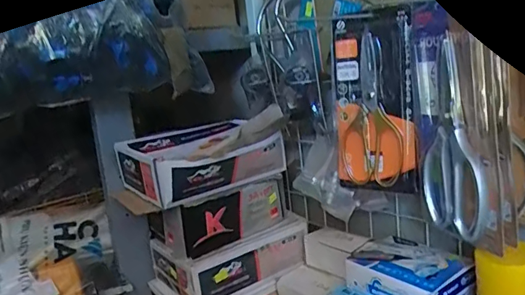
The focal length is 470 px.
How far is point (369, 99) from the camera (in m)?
0.600
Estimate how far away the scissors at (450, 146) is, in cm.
48.1
